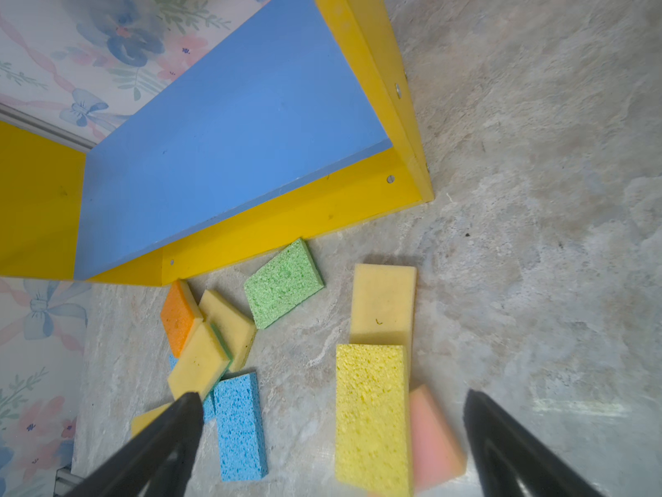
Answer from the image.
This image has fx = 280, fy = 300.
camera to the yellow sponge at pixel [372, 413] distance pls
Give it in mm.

273

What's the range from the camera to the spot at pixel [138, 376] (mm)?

534

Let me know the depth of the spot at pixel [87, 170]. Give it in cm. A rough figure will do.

45

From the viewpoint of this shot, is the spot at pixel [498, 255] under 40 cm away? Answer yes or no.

yes

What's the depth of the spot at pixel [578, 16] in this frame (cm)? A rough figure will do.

28

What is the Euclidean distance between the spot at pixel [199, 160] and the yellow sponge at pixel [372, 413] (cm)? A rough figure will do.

31

